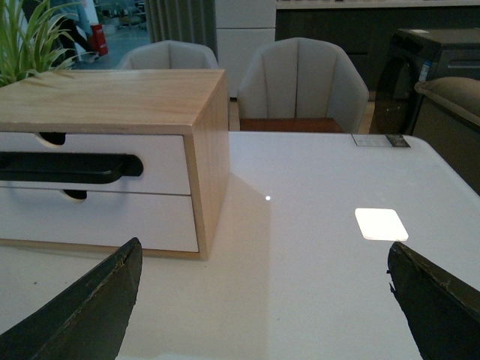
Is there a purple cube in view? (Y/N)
N
